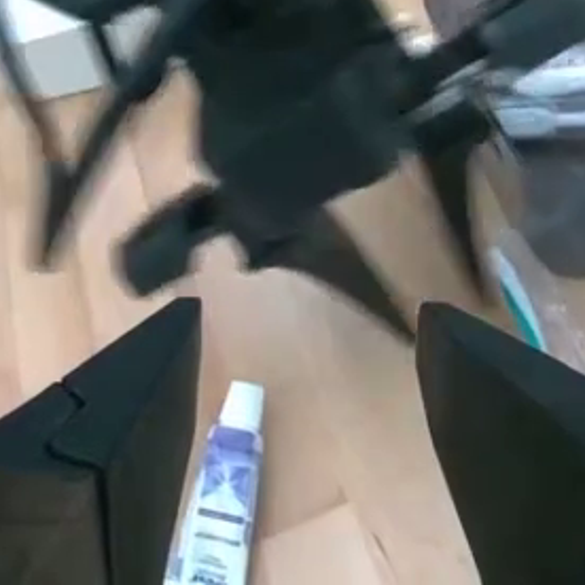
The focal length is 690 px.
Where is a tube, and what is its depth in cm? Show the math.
Pixel: (213, 539)
Endpoints: (197, 479), (256, 496)
Apparent size = √((256 − 197)² + (496 − 479)²) = 61 px
Physical size ≈ 2.5 cm
Distance from the camera = focal length × physical size ÷ apparent size = 690 × 2.5 ÷ 61 = 28.3 cm
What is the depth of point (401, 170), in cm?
35.8
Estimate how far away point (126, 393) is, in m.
0.072
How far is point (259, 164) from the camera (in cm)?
18.7
